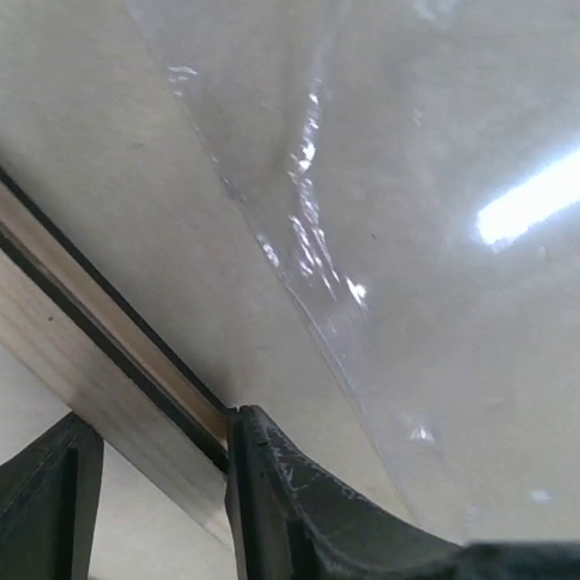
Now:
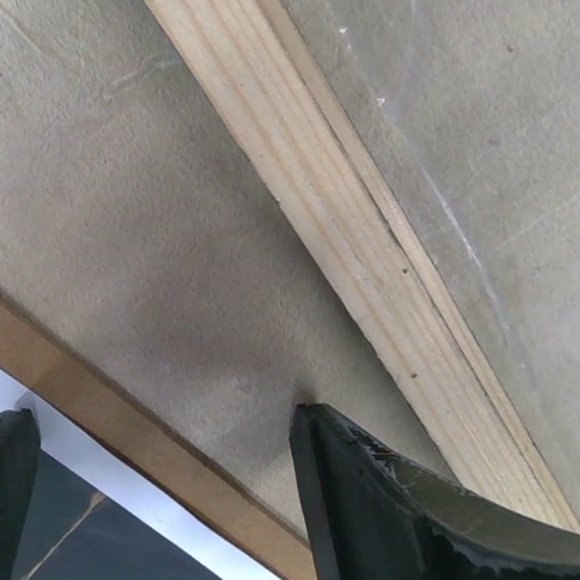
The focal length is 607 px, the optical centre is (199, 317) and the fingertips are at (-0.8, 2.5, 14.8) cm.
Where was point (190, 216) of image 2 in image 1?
[18, 421]
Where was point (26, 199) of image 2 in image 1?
out of view
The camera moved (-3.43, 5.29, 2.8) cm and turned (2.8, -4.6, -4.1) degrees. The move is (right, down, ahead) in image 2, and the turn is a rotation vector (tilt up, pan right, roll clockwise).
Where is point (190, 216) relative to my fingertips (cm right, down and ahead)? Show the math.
In image 1: (18, 421)
Lens distortion: small
Without the rotation = (18, 421) rotated by (-2.8, 4.6, 4.1) degrees = (61, 438)
Parallax in y = 438 - 216 = 222 px
Pixels from centre = 438 - 317 = 121 px
Depth = (focal length * move down - pixels from centre * move ahead) / parallax = (607 * 5.29 - 121 * 2.8) / 222 = (3211.03 - 338.8) / 222 = 2872.23 / 222 = 12.9 cm
Right of the camera = (x - centre x) * depth / focal length = (190 - 199) * 12.9 / 607 = -0.2 cm
Down from the camera = (y - centre y) * depth / focal length = (216 - 317) * 12.9 / 607 = -2.1 cm
From the fingertips = (right, down, depth) - fingertips = (-0.2, -2.1, 12.9) - (-0.8, 2.5, 14.8) = (0.6, -4.6, -1.9) cm
Between the fingers? no
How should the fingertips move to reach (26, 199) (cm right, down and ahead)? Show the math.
In image 1: out of view, so can't triangulate
Depth ≈ 12.9 cm
Right of the camera = (x - centre x) * depth / focal length = (26 - 199) * 12.9 / 607 = -3.7 cm
Down from the camera = (y - centre y) * depth / focal length = (199 - 317) * 12.9 / 607 = -2.5 cm
From the fingertips = (right, down, depth) - fingertips = (-3.7, -2.5, 12.9) - (-0.8, 2.5, 14.8) = (-2.9, -5.0, -1.9) cm
Between the fingers? no
